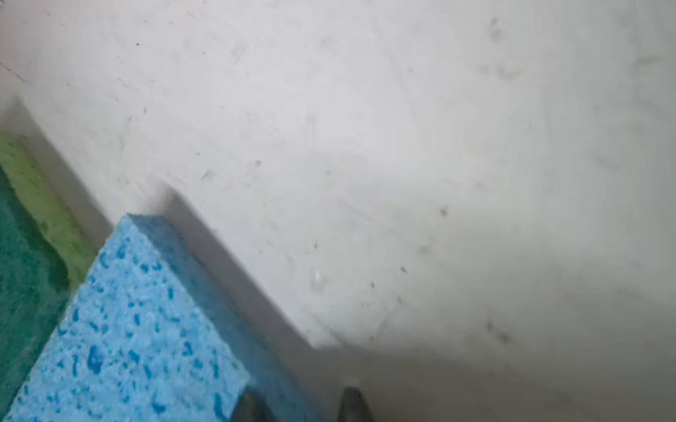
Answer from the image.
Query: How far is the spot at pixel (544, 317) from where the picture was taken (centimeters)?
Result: About 9.1cm
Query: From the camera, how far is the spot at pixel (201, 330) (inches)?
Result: About 4.0in
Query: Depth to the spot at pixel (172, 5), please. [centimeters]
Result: About 12.5cm
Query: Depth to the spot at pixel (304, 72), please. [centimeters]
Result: About 10.8cm
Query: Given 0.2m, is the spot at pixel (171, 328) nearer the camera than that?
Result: Yes
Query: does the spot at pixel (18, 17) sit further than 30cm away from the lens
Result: No
